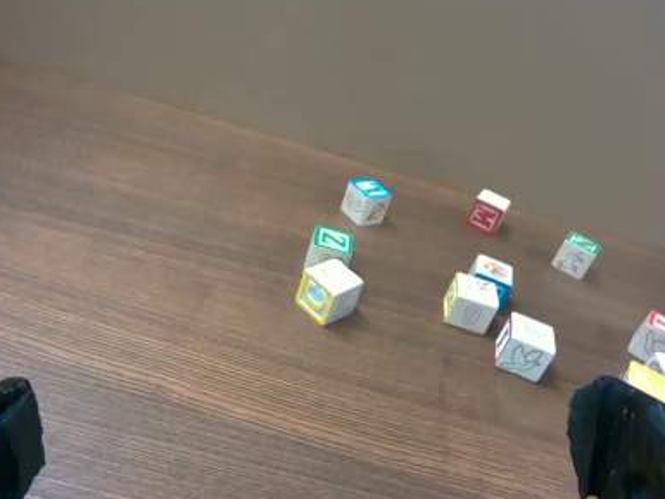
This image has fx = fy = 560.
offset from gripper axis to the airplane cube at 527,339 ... Right 141 millimeters, then down 170 millimeters.
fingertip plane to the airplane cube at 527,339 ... 227 millimeters.
